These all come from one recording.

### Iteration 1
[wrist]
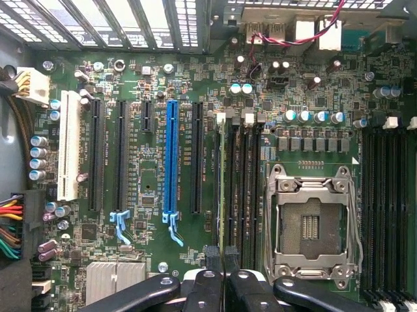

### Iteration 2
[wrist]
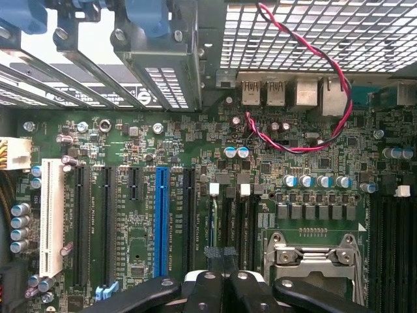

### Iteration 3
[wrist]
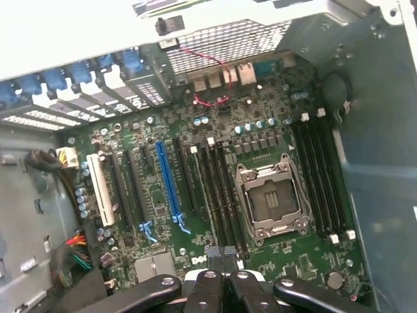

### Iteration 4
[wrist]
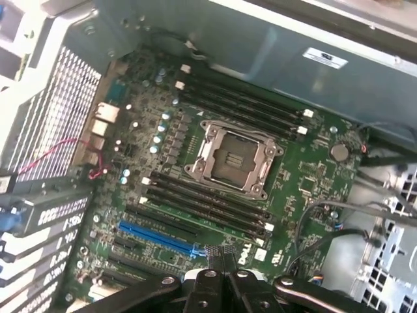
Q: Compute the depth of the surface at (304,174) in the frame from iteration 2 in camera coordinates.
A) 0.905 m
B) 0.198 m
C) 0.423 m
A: B
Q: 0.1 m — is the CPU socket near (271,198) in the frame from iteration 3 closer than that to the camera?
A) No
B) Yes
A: A
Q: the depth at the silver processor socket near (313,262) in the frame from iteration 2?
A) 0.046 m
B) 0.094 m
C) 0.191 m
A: C
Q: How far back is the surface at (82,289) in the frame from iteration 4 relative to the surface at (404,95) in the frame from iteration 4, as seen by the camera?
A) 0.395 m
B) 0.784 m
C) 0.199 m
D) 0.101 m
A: D
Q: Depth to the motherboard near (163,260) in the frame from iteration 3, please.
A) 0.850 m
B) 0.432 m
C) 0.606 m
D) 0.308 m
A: D
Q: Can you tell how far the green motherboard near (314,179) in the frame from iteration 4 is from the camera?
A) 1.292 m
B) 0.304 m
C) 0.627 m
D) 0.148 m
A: B
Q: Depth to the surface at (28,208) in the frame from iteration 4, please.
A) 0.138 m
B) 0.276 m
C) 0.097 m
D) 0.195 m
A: D
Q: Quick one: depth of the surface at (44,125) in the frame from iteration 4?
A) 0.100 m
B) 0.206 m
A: B
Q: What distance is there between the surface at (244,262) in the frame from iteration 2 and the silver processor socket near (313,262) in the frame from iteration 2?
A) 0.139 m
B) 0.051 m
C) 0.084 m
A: B
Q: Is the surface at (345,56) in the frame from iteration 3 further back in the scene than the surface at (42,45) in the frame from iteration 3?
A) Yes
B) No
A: A
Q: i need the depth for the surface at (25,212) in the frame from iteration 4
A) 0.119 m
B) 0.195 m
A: B
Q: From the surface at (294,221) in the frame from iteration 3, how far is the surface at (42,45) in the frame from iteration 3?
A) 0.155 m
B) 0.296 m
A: B
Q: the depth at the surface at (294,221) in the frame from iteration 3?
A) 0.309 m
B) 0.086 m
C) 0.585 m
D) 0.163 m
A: A
